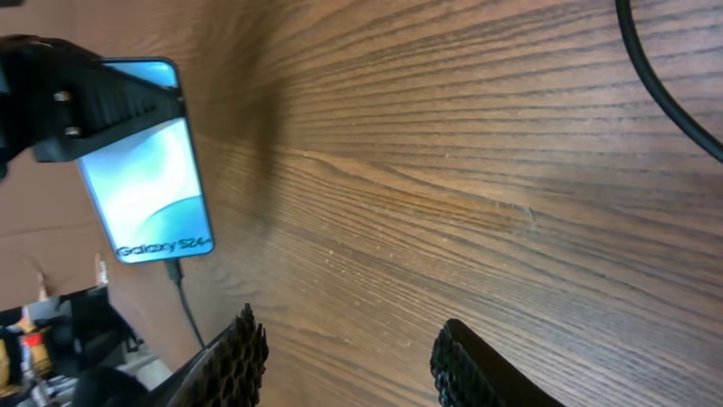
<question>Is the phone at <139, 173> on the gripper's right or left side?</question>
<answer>Left</answer>
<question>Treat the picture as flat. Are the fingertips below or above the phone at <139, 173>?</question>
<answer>Below</answer>
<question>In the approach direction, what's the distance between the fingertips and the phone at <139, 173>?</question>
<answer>0.172 m</answer>
